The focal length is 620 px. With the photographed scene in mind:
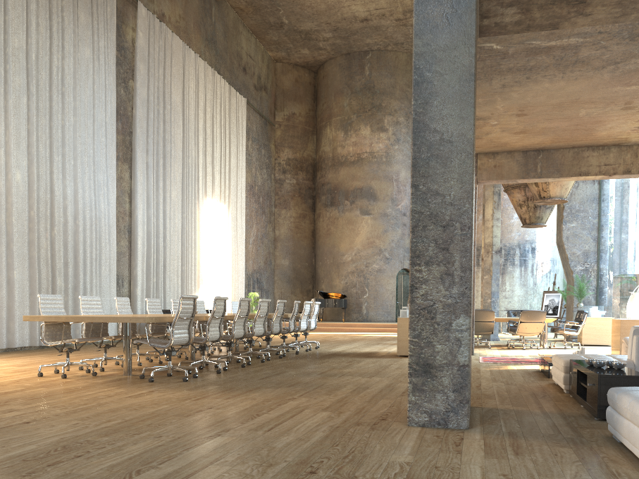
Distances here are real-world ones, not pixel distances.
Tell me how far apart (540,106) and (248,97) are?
55.2ft

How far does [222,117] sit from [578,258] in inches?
483

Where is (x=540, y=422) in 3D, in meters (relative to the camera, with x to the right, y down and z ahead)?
(1.72, 1.41, 4.68)

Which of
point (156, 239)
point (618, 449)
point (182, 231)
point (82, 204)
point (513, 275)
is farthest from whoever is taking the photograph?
point (513, 275)

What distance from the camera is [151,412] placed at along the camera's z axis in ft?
16.2

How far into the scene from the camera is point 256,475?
10.0ft

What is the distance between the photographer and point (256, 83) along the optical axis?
25.8 meters

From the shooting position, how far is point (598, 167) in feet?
38.2

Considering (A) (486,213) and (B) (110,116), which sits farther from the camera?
(A) (486,213)

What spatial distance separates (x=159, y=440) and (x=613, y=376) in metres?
3.47

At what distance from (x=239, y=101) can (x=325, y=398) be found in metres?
19.0

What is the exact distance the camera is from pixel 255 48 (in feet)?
84.7

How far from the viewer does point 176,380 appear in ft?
23.8

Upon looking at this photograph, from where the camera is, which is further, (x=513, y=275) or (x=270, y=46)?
(x=270, y=46)

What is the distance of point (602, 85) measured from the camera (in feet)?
28.3

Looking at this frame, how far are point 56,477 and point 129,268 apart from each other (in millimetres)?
13394

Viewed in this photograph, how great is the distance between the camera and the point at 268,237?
26.6 meters

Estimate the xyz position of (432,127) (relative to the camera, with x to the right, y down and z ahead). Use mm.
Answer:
(820, -800, 4674)

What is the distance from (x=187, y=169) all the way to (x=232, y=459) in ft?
53.5

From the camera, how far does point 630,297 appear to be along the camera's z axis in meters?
28.4

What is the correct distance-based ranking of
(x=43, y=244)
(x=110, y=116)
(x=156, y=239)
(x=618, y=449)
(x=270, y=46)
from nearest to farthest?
(x=618, y=449)
(x=43, y=244)
(x=110, y=116)
(x=156, y=239)
(x=270, y=46)

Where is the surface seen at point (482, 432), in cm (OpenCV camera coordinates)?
(116, 136, 424)

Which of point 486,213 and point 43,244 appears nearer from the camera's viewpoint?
point 43,244
